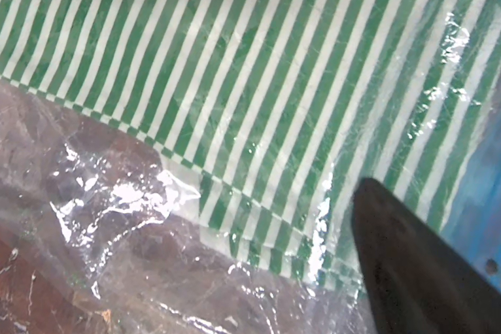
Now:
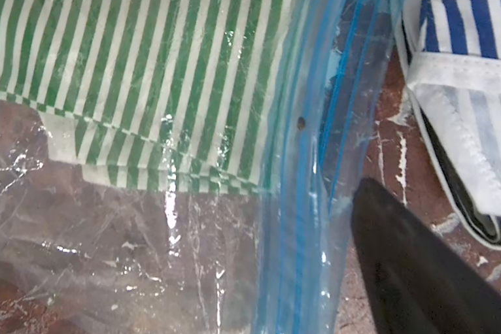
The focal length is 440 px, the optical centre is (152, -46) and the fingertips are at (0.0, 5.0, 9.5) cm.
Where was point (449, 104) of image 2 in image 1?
out of view
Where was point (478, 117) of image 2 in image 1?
out of view
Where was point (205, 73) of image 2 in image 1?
[352, 162]
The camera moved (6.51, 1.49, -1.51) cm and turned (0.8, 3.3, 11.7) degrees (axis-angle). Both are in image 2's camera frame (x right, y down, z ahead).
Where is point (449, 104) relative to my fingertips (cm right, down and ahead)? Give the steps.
Same point in image 1: out of view, so can't triangulate
Estimated depth ≈ 17.2 cm
Right of the camera ≈ 11.6 cm
Down from the camera ≈ 5.5 cm
Offset = (right, down, depth) - fingertips = (11.6, 5.5, 17.2) - (0.0, 5.0, 9.5) = (11.6, 0.5, 7.7) cm
Is that point where the fingertips would close? no
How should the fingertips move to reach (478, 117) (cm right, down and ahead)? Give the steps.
Same point in image 1: out of view, so can't triangulate
Estimated depth ≈ 16.6 cm
Right of the camera ≈ 12.3 cm
Down from the camera ≈ 5.8 cm
Offset = (right, down, depth) - fingertips = (12.3, 5.8, 16.6) - (0.0, 5.0, 9.5) = (12.3, 0.8, 7.1) cm
Is that point where the fingertips would close? no
